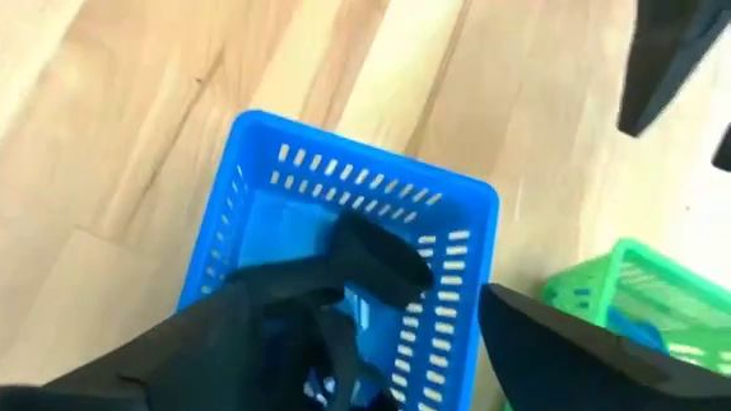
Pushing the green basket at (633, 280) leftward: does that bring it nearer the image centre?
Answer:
yes
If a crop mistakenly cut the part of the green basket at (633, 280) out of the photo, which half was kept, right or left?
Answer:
left
